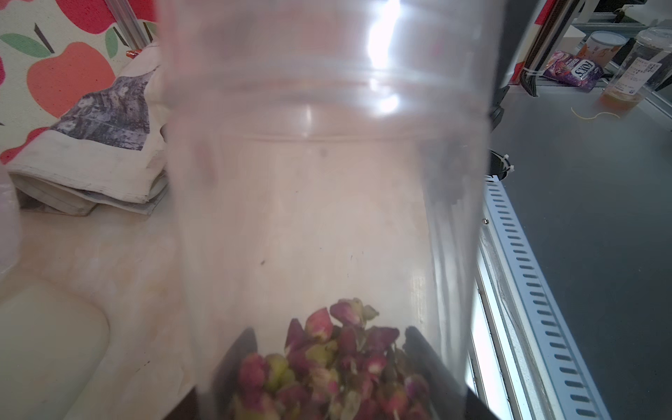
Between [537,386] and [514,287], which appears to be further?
[514,287]

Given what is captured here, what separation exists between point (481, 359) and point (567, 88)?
2.278ft

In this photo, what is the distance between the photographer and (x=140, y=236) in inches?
14.09

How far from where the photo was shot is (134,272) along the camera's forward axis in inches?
12.73

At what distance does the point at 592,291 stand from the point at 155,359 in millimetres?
531

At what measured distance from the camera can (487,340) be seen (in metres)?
0.268

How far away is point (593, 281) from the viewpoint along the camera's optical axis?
0.303 m

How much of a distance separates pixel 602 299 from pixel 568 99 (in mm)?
493

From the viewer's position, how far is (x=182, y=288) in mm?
311

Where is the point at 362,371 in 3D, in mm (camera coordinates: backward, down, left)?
(-71, 47, -9)

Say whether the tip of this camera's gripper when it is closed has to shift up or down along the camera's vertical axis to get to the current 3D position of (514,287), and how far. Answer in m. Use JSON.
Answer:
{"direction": "down", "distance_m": 0.048}

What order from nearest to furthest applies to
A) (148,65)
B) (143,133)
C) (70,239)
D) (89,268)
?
1. (89,268)
2. (70,239)
3. (143,133)
4. (148,65)

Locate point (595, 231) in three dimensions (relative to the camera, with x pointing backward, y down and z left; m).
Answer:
(-0.346, 0.036, -0.391)

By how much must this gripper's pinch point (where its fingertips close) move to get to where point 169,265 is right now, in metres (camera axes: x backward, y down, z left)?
(-0.234, 0.027, 0.227)

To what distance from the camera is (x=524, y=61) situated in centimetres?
57.3

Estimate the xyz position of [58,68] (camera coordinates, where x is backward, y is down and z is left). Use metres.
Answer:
(-0.488, -0.268, 0.568)

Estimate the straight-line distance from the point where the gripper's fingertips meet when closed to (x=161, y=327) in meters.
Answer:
0.290

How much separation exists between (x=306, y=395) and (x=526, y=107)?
702 millimetres

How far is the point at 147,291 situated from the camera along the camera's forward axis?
0.307 metres

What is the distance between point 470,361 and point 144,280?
16.33 inches

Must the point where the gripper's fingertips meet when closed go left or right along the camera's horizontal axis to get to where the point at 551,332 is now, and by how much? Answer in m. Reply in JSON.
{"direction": "right", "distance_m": 0.254}

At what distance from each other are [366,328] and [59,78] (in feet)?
2.464

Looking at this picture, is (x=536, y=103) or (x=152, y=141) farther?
(x=536, y=103)

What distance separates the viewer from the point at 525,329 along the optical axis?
0.894 ft

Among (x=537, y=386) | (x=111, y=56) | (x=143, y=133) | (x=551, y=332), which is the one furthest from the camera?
(x=111, y=56)

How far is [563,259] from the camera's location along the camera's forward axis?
0.323 meters
